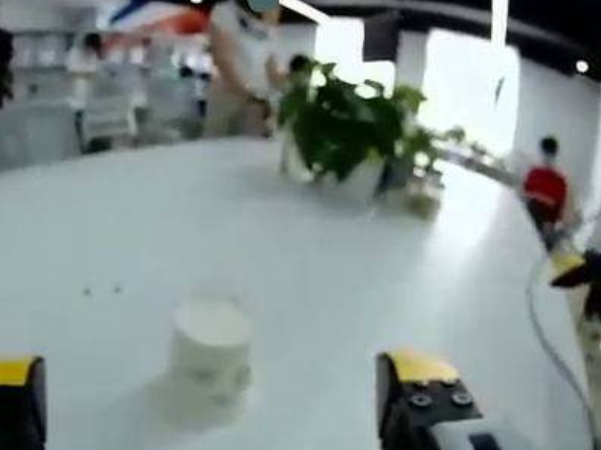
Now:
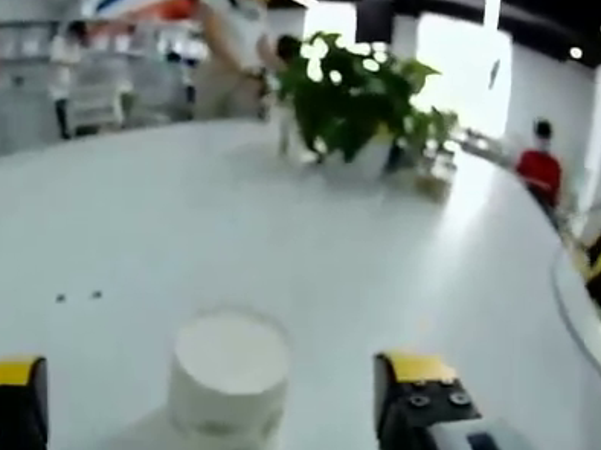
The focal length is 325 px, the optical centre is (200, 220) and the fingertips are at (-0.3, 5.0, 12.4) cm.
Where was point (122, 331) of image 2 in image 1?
[129, 322]
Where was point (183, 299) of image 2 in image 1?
[188, 296]
